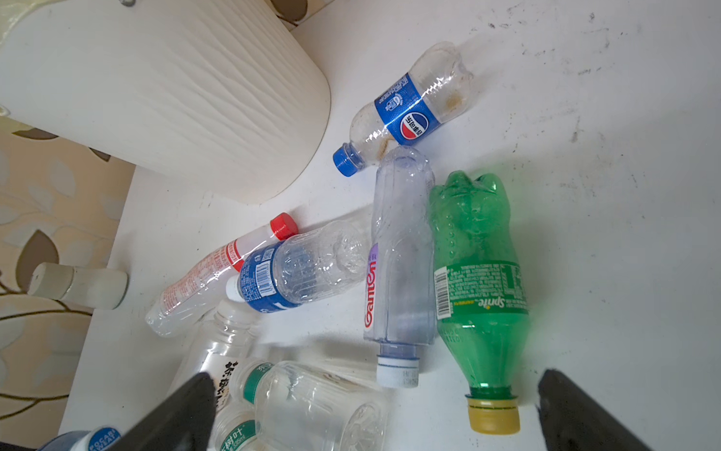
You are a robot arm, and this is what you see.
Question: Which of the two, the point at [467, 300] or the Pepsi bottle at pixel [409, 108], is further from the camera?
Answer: The Pepsi bottle at pixel [409, 108].

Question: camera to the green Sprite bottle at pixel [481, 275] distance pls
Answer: Approximately 20.5 cm.

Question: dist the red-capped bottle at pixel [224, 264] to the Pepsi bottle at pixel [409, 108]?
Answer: Approximately 26.2 cm.

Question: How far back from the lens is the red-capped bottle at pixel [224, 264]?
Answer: Approximately 38.4 cm.

